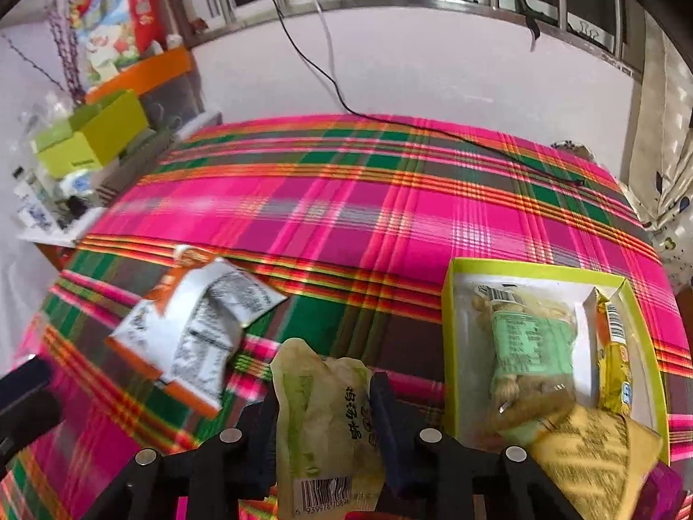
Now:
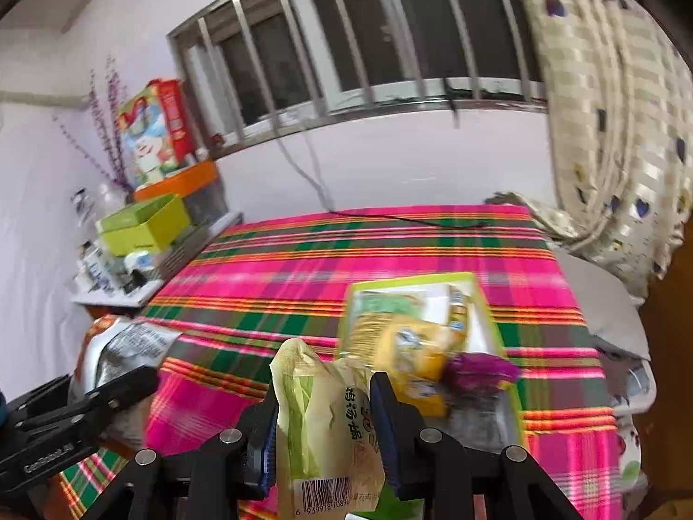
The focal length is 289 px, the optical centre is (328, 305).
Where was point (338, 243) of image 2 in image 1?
[375, 159]
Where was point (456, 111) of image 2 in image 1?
[535, 32]
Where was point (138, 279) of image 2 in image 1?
[76, 208]
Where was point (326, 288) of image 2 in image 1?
[368, 242]
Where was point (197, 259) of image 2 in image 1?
[149, 174]
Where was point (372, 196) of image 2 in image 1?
[404, 105]
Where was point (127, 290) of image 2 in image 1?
[63, 225]
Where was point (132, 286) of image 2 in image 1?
[68, 218]
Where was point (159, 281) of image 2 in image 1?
[100, 209]
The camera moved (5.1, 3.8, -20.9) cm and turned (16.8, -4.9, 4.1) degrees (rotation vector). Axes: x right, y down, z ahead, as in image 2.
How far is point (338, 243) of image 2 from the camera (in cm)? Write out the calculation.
Same point in image 1: (375, 159)
Lens distortion: too large to triangulate
Depth ≈ 52.6 cm
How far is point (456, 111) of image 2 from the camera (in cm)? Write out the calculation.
Same point in image 1: (535, 32)
Lens distortion: too large to triangulate
Depth ≈ 53.6 cm
